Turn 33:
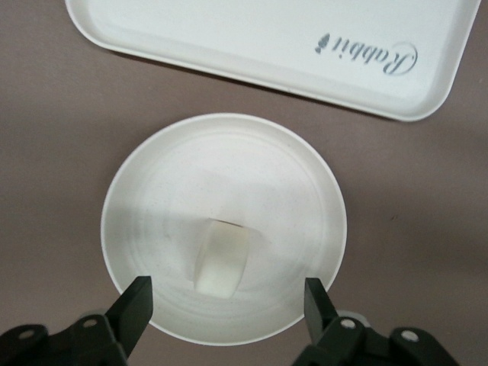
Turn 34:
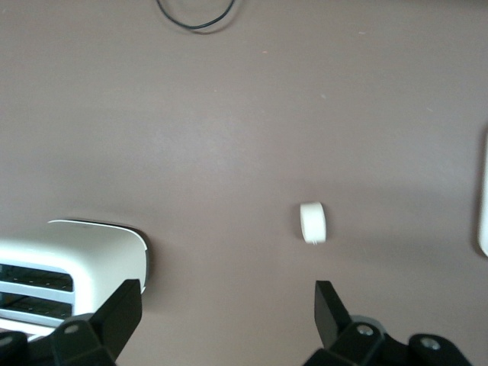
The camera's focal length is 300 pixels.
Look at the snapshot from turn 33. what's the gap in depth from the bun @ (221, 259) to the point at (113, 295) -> 4.4 centimeters.
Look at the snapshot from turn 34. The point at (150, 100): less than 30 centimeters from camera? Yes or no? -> No.
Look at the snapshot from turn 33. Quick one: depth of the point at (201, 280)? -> About 22.3 centimeters.
